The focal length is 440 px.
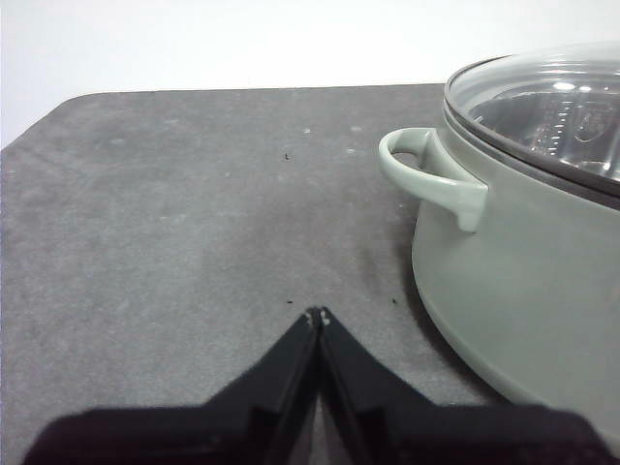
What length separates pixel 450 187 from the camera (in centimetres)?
19.3

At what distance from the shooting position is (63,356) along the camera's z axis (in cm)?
27.1

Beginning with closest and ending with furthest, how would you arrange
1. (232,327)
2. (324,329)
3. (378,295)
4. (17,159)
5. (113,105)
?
(324,329) < (232,327) < (378,295) < (17,159) < (113,105)

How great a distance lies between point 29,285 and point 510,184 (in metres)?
0.331

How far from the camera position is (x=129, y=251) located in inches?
14.16

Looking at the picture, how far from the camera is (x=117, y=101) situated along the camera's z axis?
0.687 m

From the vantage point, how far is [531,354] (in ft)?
0.655

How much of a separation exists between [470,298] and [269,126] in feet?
1.416

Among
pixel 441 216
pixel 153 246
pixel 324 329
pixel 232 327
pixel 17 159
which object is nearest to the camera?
pixel 324 329

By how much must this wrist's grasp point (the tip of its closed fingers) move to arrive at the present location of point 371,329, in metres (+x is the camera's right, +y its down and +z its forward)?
(0.036, 0.037, 0.156)

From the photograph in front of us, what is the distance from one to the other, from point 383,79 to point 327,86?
9.9cm

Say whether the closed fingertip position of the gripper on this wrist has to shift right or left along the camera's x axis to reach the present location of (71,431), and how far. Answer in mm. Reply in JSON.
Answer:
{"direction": "left", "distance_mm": 30}

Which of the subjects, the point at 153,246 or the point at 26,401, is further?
the point at 153,246

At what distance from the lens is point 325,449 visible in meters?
0.224

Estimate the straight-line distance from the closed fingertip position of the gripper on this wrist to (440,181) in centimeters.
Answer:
9.6

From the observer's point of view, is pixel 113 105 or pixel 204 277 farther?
pixel 113 105

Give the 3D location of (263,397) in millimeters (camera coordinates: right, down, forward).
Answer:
(-10, 30, 81)

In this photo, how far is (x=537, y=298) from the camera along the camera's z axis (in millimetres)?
187

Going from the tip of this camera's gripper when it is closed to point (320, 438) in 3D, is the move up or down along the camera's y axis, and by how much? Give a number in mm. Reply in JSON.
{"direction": "down", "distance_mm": 80}

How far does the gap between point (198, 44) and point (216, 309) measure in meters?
0.546

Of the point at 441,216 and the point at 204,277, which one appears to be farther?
the point at 204,277

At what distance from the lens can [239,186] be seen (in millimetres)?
451

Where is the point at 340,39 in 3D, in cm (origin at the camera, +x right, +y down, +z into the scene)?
(3.8, -31.5, 71.6)

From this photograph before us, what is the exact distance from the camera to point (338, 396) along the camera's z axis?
89 millimetres

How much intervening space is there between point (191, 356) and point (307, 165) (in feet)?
0.904

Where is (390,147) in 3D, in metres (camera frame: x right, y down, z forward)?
(0.039, -0.046, 0.235)

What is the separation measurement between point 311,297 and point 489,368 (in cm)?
13.0
